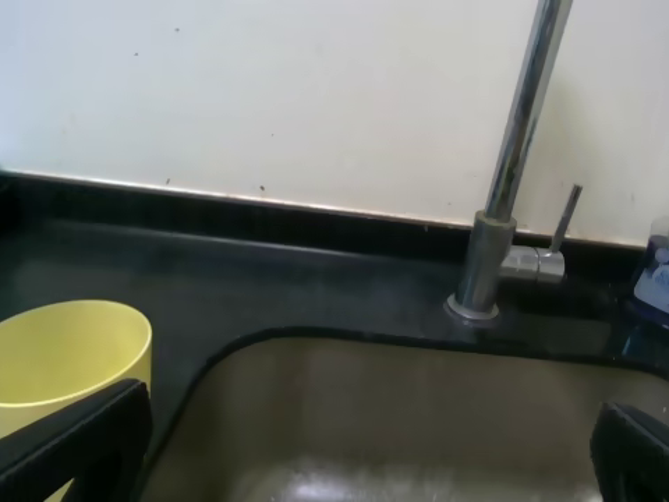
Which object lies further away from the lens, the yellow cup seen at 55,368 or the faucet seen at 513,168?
the faucet
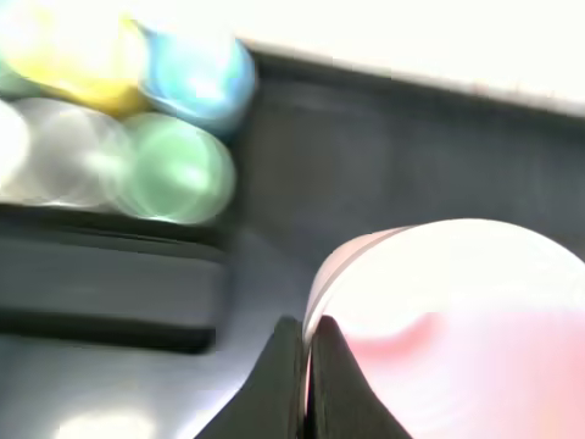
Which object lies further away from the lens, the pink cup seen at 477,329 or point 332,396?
the pink cup seen at 477,329
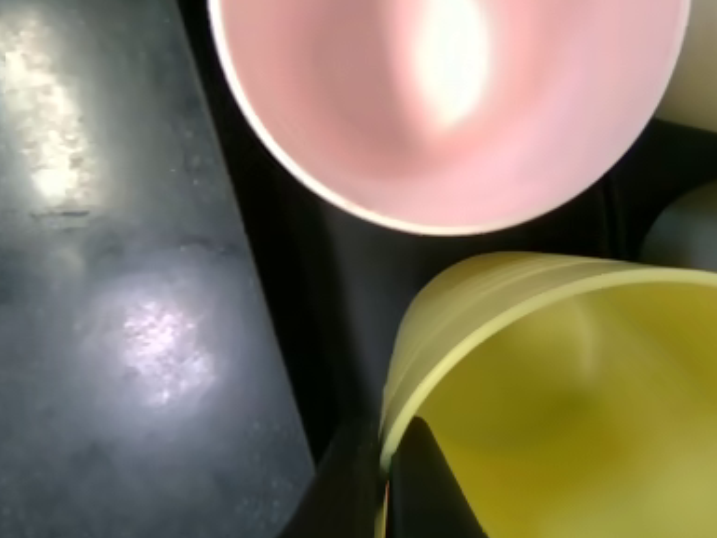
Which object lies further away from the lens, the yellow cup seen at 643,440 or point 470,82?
point 470,82
